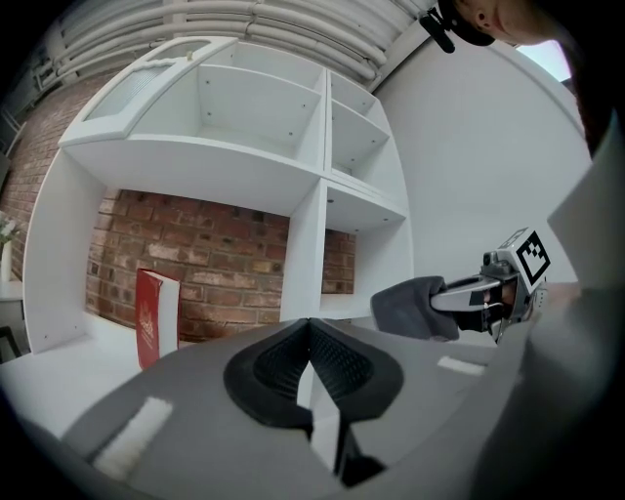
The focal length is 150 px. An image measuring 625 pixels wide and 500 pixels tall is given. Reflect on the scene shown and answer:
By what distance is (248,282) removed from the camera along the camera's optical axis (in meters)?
0.474

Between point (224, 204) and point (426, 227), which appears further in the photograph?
point (426, 227)

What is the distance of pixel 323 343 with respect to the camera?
8.7cm

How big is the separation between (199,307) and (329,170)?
21.47 inches

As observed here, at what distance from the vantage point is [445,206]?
1.794 feet

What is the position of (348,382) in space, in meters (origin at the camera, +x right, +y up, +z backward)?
(0.020, -0.074, -0.063)

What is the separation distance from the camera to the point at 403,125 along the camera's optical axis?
0.761 m

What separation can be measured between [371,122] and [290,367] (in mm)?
656

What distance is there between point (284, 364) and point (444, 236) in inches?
31.52

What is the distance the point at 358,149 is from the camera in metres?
0.534

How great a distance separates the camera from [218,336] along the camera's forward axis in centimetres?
39.9

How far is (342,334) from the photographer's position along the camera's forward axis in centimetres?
7.9

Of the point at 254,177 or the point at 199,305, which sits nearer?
the point at 254,177

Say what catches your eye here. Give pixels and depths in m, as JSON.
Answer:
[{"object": "cloth", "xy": [415, 309], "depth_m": 0.183}]

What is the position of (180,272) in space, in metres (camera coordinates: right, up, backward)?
(-0.423, -0.081, -0.382)

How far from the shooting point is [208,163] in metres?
0.234

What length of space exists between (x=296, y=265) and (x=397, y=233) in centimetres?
30.1
